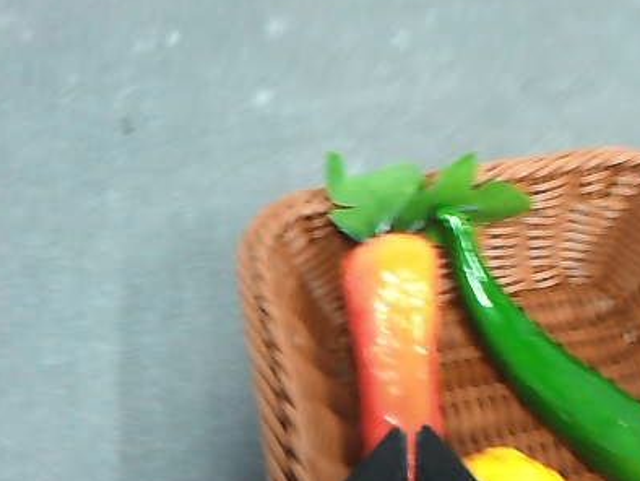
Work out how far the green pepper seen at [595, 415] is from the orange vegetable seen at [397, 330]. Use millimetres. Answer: 82 millimetres.
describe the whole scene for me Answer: a brown woven basket sits on a plain grey surface, partly cut off by the edge of the view. inside are a glossy orange-red carrot with green leaves, a long curved green vegetable and part of something yellow. the dark tips of a gripper poke in at the bottom.
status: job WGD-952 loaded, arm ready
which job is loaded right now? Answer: the loaded job is WGD-952.
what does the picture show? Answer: it shows a woven basket with a carrot, a long green vegetable and a yellow item in it, seen from above a gripper.
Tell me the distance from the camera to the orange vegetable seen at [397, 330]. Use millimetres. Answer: 266 millimetres.
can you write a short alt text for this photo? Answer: a brown wicker basket holding shiny toy-like vegetables on a grey surface.
